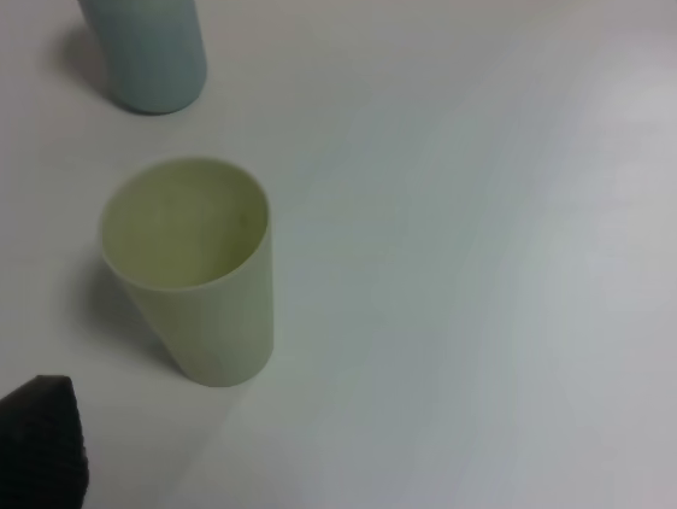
Of the teal cup at (137, 5) and the pale yellow-green plastic cup at (186, 227), the more remote from the camera is the teal cup.
A gripper closing on the pale yellow-green plastic cup at (186, 227) needs an opening of about 6.8 cm.
The direct distance between the teal cup at (137, 5) and the pale yellow-green plastic cup at (186, 227) works out to 15.1 cm.
